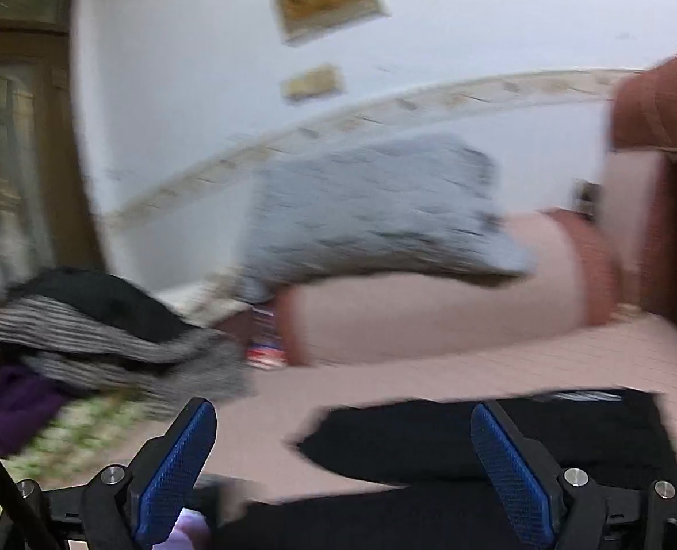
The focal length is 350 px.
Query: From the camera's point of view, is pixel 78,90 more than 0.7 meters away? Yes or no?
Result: yes
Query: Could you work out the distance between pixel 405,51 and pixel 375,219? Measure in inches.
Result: They're about 21.8 inches apart.
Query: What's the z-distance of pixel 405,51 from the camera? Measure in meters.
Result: It's roughly 0.859 meters from the lens.
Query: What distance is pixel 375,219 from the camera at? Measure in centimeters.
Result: I'd estimate 74.0 centimeters.
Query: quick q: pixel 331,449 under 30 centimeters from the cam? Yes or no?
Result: no
